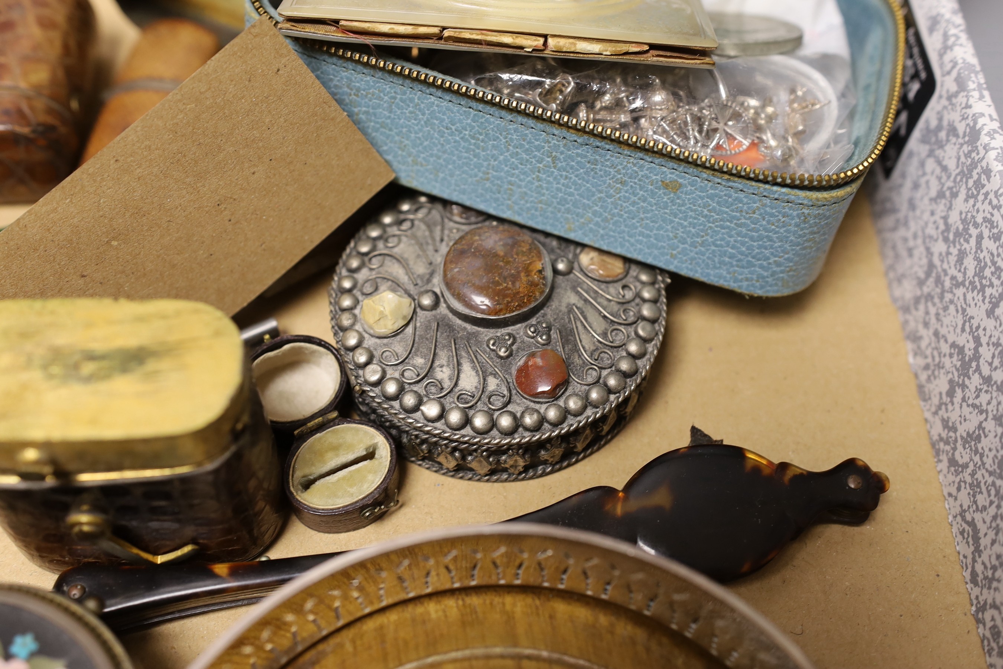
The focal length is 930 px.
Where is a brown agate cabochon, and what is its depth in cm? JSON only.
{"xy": [496, 271], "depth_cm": 24.9}
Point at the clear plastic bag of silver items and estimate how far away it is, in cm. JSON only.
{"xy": [690, 102], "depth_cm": 26.6}
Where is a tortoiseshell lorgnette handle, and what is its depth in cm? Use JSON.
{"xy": [649, 514], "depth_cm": 23.1}
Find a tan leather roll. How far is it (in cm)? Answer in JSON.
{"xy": [151, 75], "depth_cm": 30.6}
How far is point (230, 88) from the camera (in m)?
0.236
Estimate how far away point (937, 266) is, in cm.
27.6
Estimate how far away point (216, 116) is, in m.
0.236
